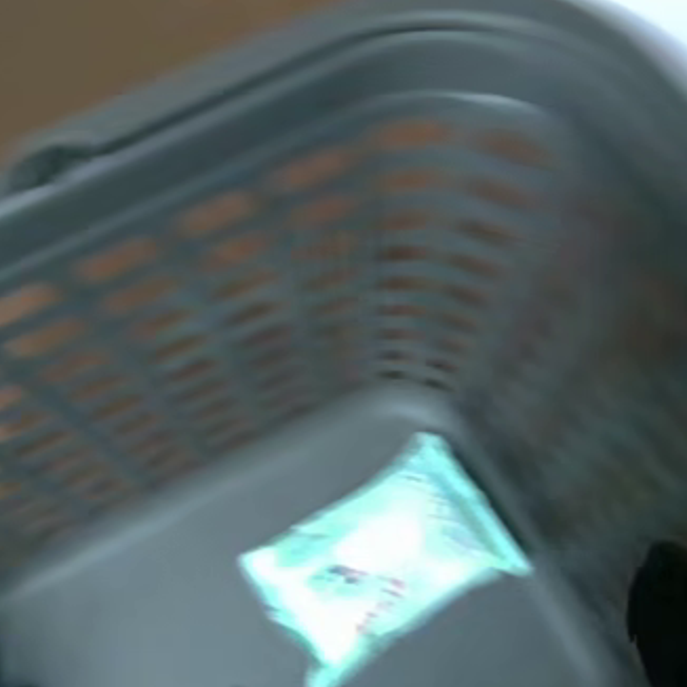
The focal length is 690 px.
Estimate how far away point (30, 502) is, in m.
0.334
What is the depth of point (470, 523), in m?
0.370
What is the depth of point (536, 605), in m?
0.349
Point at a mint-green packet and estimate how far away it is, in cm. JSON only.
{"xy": [386, 563], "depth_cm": 36.7}
